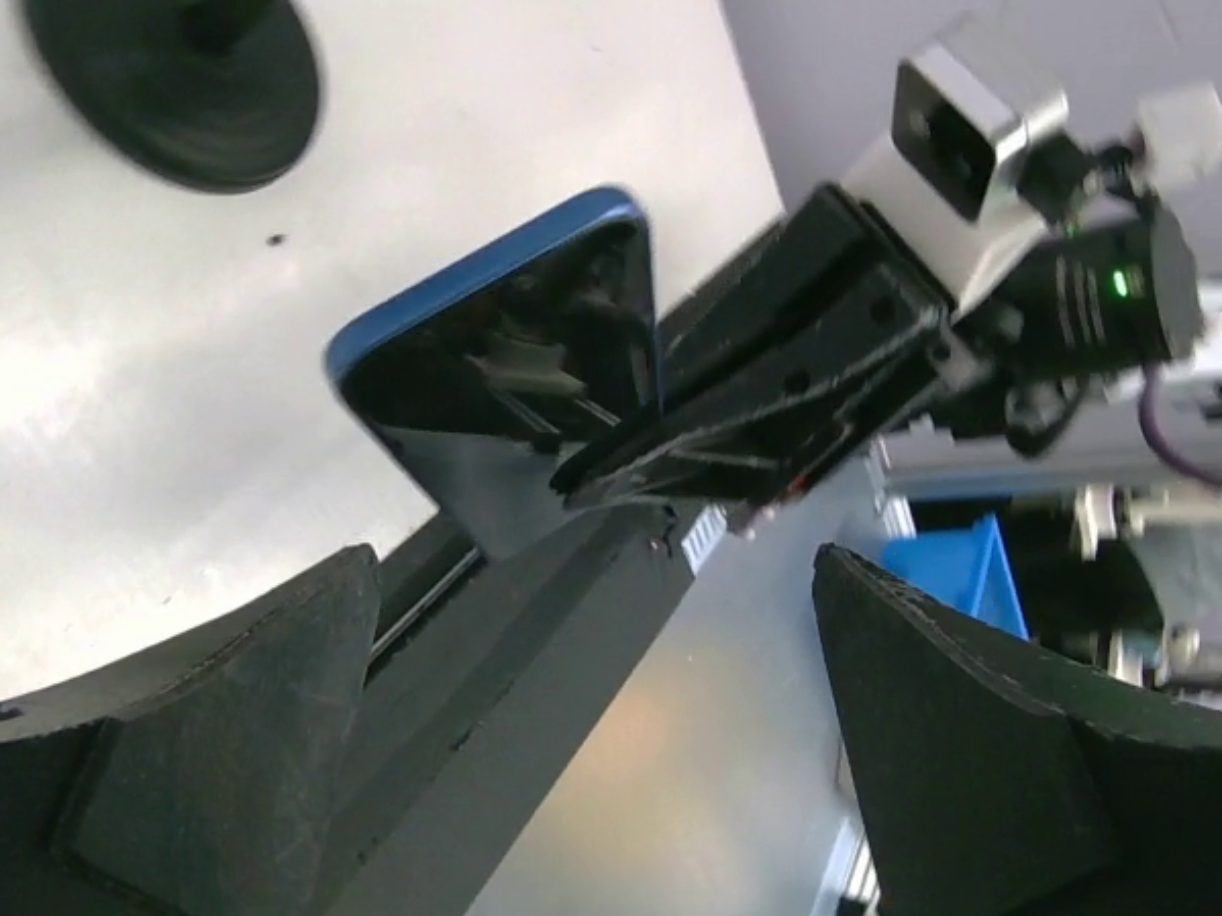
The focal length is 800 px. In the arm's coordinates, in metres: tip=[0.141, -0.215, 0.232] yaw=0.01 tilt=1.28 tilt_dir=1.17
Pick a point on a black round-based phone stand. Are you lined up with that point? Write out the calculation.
Black round-based phone stand: pixel (217, 119)
Where the gripper would land if lowered straight down: (104, 587)
Error right in the picture ≈ 0.011 m
Error up in the picture ≈ 0.181 m
Picture right, in the arm's axes = (cos(yaw), sin(yaw)) = (cos(0.01), sin(0.01)) = (1.000, 0.010)
Picture up, in the arm's axes = (-sin(yaw), cos(yaw)) = (-0.010, 1.000)
Move = error right × picture right + error up × picture up = 0.011 × (1.000, 0.010) + 0.181 × (-0.010, 1.000) = (0.009, 0.181) m
Goal = tip + move = (0.141, -0.215) + (0.009, 0.181) = (0.150, -0.034) m
Distance to move = √(0.009² + 0.181²) = 0.181 m
Lined up (within 0.02 m)? 0.181 ≥ 0.02, so no
